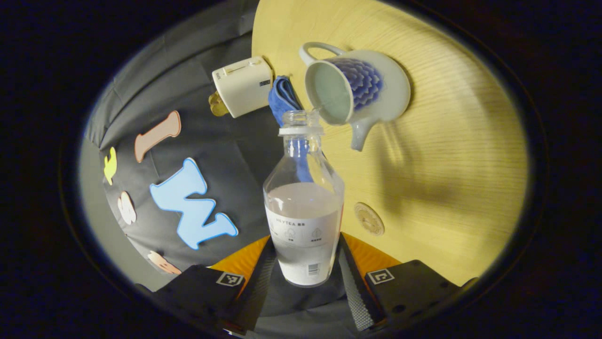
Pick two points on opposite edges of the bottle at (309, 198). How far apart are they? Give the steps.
Real span ≈ 5.5 cm
Edges: (264, 198), (344, 198)
Apparent span = 344 - 264 = 80 px
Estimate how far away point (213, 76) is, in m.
0.27
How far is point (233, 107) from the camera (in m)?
0.41
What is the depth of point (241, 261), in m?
0.09
